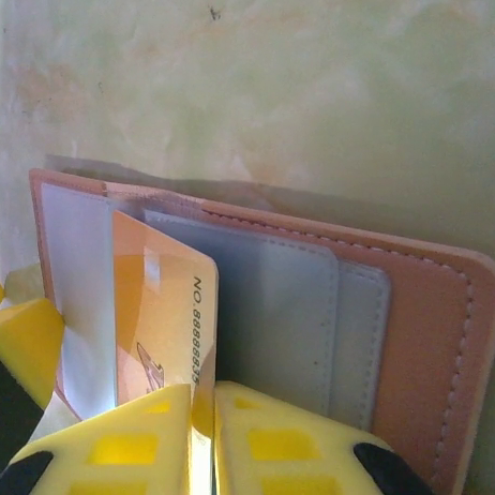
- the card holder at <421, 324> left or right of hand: right
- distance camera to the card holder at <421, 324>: 0.067 metres
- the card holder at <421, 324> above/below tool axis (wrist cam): up: 0.031 metres
